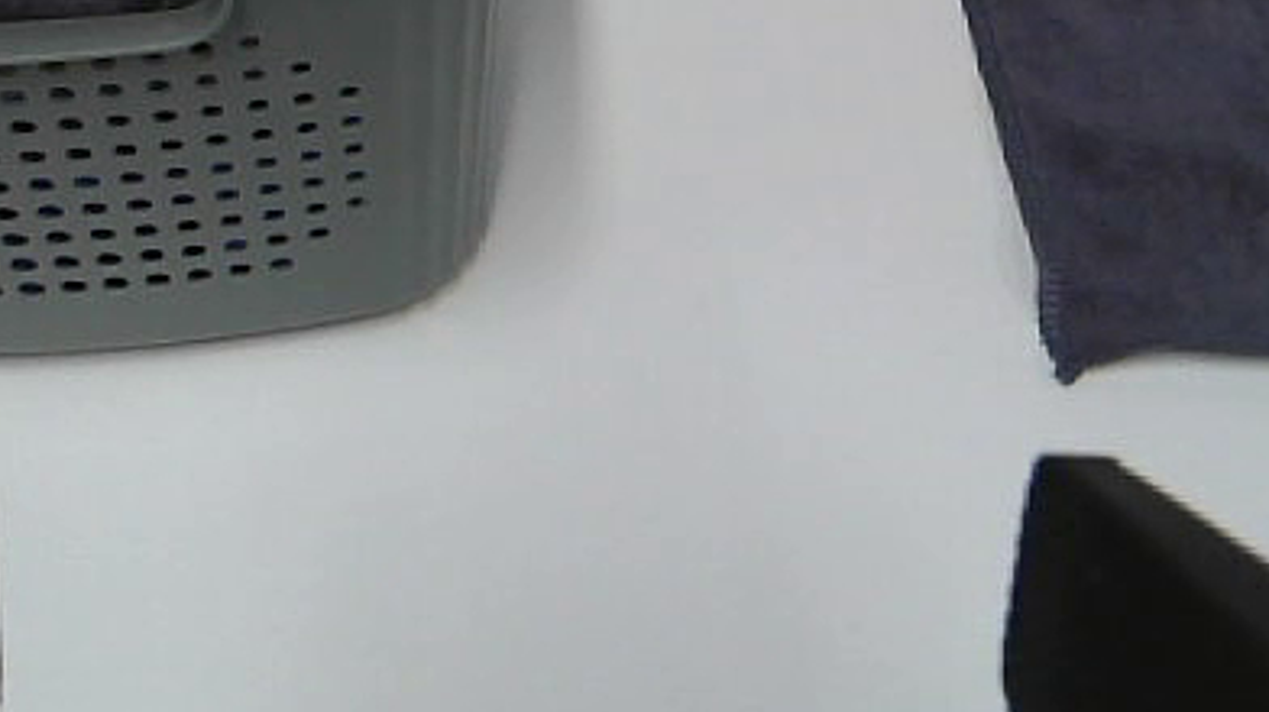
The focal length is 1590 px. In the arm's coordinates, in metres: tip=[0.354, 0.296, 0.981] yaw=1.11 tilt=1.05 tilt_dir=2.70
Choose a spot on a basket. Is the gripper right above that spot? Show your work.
Basket: at (50, 98)
Going straight down, the gripper lands: below the image
Gap right in the image ~ -0.096 m
Gap up in the image ~ 0.176 m
Image right, in the arm's axes = (cos(yaw), sin(yaw)) = (cos(1.11), sin(1.11)) = (0.445, 0.896)
Image up, in the arm's axes = (-sin(yaw), cos(yaw)) = (-0.896, 0.445)
Move = gap right * image right + gap up * image up = -0.096 * (0.445, 0.896) + 0.176 * (-0.896, 0.445) = (-0.200, -0.008) m
Target = tip + move = (0.354, 0.296) + (-0.200, -0.008) = (0.154, 0.288) m
Distance to move = sqrt((-0.200)**2 + (-0.008)**2) = 0.200 m
Lined up (within 0.02 m)? 0.200 >= 0.02, so no
